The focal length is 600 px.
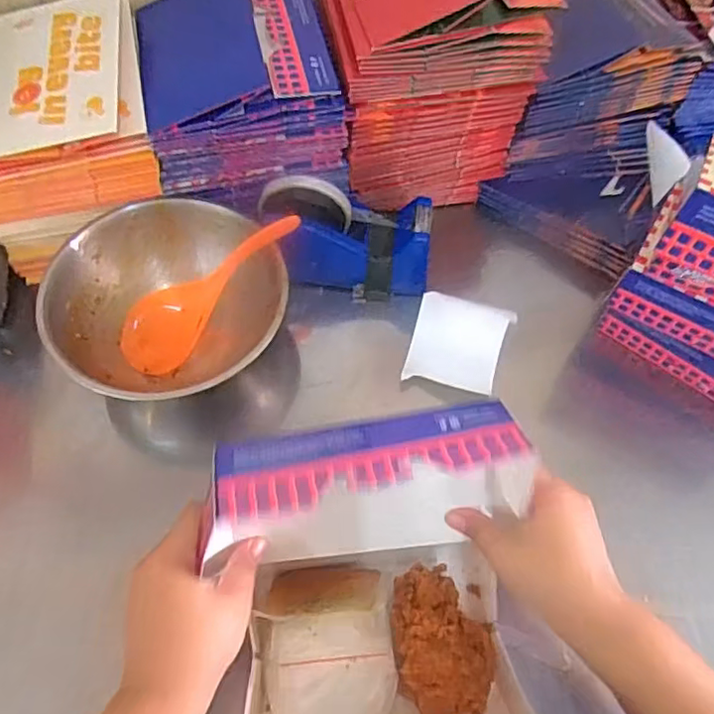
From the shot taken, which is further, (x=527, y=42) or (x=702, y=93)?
(x=702, y=93)

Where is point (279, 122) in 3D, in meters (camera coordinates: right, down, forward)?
(-0.064, -0.194, 0.499)

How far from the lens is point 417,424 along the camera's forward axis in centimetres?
35.8

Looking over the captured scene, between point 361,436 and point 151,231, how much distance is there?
313 mm

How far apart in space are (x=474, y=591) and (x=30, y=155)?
1.555 feet

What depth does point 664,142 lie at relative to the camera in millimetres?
543

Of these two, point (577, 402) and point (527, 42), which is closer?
point (527, 42)

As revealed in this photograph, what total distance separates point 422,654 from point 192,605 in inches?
6.06

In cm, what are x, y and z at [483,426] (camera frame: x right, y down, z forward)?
(7.4, 4.1, 35.4)

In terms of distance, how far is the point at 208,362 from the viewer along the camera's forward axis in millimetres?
549

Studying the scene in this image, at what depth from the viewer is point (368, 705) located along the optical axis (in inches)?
15.05

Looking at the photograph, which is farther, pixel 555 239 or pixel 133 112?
pixel 555 239

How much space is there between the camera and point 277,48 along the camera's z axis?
0.503 metres

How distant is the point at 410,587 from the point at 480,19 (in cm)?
43.4

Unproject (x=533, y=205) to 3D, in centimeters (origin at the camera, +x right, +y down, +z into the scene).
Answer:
(17.7, -15.2, 60.6)

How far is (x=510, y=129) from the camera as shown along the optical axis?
1.869 ft

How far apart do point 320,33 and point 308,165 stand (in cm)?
11.1

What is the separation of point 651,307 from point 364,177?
0.919 feet

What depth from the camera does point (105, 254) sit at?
53.6 centimetres

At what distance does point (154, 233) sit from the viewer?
0.545m

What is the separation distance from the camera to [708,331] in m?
0.468

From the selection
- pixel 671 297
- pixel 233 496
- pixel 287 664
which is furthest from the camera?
pixel 671 297

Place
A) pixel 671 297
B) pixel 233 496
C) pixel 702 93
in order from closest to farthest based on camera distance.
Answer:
pixel 233 496
pixel 671 297
pixel 702 93
